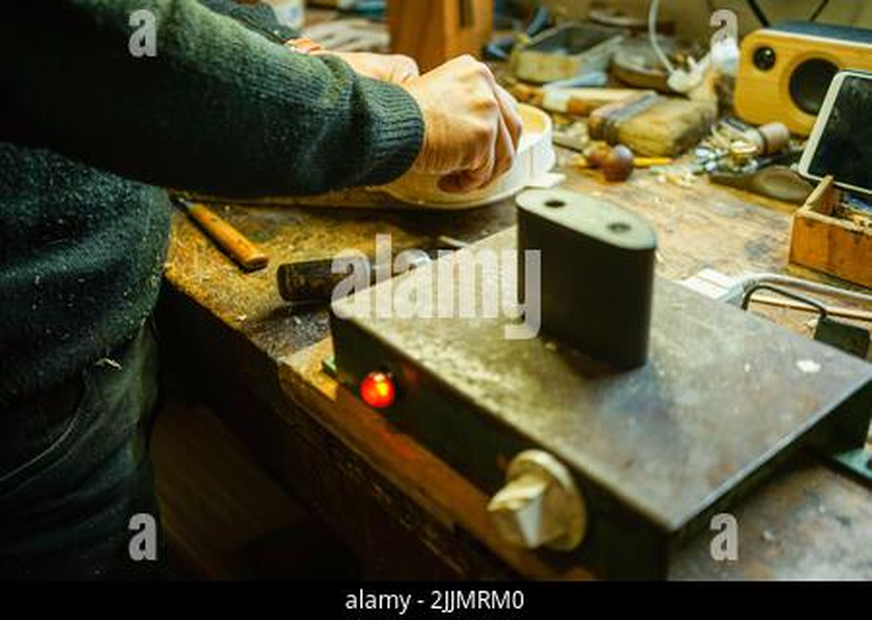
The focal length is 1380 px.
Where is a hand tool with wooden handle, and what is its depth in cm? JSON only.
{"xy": [227, 237], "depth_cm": 127.6}
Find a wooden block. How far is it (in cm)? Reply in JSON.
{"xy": [654, 124], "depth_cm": 143.6}
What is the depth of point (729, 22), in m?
1.671
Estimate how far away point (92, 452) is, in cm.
115.5
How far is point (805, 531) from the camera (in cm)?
93.6
